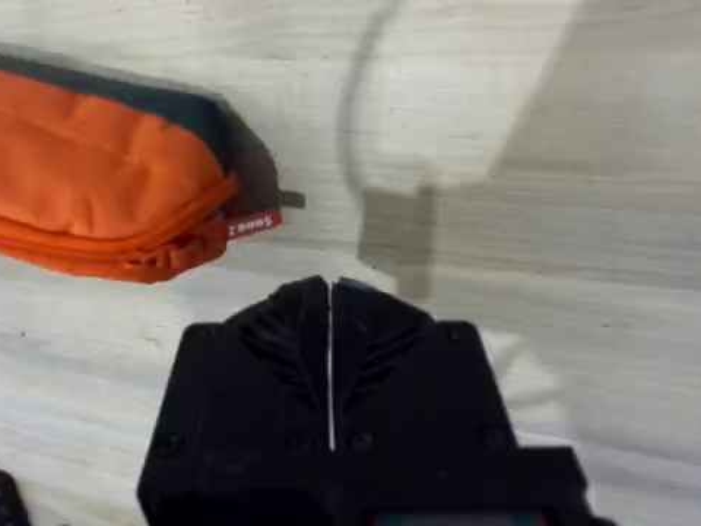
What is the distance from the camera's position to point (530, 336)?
254mm

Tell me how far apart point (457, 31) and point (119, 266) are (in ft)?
0.527

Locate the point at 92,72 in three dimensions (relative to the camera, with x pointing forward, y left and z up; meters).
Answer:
(0.262, 0.130, 0.096)

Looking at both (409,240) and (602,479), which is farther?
(602,479)

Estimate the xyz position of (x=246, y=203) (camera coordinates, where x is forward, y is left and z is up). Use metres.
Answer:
(0.268, 0.053, 0.030)

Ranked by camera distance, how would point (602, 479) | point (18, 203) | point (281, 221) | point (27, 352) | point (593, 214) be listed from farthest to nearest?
point (27, 352) → point (602, 479) → point (281, 221) → point (593, 214) → point (18, 203)

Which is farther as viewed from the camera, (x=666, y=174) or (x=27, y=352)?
(x=27, y=352)

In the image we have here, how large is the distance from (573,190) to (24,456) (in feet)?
1.499

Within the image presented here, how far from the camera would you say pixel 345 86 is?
0.230 metres

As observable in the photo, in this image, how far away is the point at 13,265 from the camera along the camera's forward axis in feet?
1.111

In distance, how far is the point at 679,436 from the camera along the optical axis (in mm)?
253

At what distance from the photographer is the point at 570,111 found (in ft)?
0.686

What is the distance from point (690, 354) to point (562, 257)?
0.222 ft

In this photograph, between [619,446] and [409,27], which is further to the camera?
[619,446]

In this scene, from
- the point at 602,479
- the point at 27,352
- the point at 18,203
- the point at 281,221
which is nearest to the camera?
the point at 18,203

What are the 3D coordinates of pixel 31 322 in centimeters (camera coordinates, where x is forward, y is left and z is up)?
(35.7, 21.9, -4.1)

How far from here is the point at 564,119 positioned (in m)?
0.211

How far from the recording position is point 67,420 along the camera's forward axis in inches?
15.38

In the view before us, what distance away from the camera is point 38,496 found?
0.449 meters

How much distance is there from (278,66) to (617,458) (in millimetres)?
246

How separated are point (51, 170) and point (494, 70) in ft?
0.592

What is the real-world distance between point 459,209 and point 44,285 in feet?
0.884

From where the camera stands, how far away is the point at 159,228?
0.667 ft
